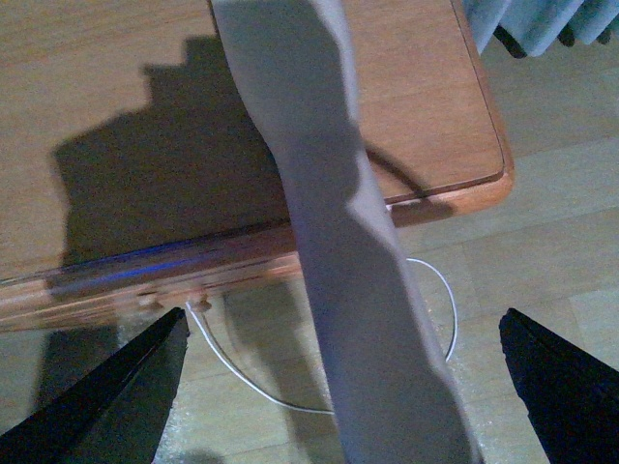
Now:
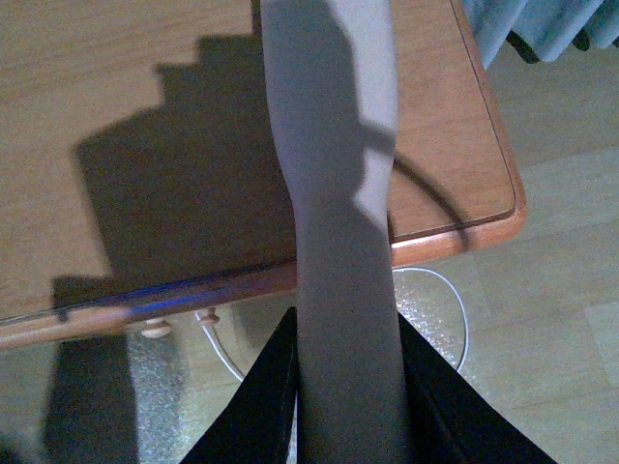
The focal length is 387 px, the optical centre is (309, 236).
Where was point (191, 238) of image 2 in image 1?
[186, 201]
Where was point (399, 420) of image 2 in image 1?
on the gripper
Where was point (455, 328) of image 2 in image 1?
[444, 317]
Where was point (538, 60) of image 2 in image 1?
[525, 55]
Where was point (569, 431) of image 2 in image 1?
hidden
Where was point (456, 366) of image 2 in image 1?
[445, 355]
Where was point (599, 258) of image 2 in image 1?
[584, 248]
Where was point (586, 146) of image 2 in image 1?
[572, 139]
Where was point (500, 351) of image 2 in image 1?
[488, 339]
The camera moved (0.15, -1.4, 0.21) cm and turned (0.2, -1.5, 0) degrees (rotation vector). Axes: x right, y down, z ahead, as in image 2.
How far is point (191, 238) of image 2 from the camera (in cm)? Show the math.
In image 1: (186, 201)
Lens distortion: small
Without the rotation = (186, 201) rotated by (-0.2, 1.5, 0) degrees = (197, 203)
Parallax in y = 203 - 238 = -35 px
Pixels from centre = 203 - 236 = -33 px
Depth = (focal length · move down - pixels from centre · move ahead) / parallax = (387 · (-1.4) - (-33) · 0.21) / (-35) = (-541.8 - (-6.93)) / (-35) = -534.87 / (-35) = 15.3 cm
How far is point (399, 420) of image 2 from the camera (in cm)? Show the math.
In image 1: it moves with the camera, so can't triangulate
Depth by eye ≈ 7.5 cm
